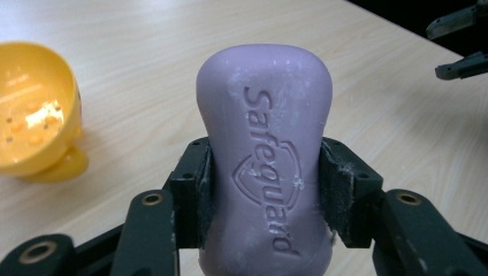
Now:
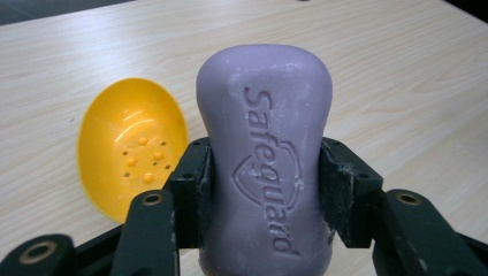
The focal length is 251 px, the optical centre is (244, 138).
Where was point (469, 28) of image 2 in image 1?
[358, 20]
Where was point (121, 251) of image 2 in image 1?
on the gripper
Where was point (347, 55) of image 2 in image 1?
[256, 38]
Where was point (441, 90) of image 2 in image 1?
[338, 63]
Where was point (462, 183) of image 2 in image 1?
[356, 130]
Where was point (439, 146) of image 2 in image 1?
[337, 104]
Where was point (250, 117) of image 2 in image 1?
moved
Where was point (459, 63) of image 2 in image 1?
[352, 44]
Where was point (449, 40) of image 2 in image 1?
[344, 28]
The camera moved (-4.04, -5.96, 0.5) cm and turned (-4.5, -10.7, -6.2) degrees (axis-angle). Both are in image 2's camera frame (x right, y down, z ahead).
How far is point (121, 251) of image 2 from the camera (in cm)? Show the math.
In image 1: it moves with the camera, so can't triangulate
Estimated depth ≈ 5.0 cm
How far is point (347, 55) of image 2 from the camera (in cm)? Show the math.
In image 1: (256, 38)
Lens distortion: small
Corrected for the turn = (256, 38) rotated by (4.5, 10.7, 6.2) degrees = (318, 15)
Disparity in y = 15 - 55 = -40 px
Pixels from centre = 15 - 138 = -123 px
Depth = (focal length * move down - pixels from centre * move ahead) / disparity = (251 * (-5.96) - (-123) * 0.5) / (-40) = (-1495.96 - (-61.5)) / (-40) = -1434.46 / (-40) = 35.9 cm
